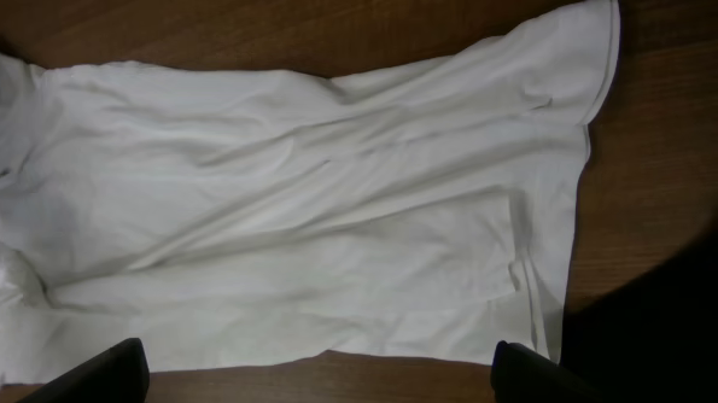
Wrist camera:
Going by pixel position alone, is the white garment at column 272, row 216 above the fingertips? Yes.
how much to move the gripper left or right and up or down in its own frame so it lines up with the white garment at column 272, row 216 Shift 46 mm left and 59 mm down.
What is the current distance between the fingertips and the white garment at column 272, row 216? About 224 mm from the white garment at column 272, row 216.
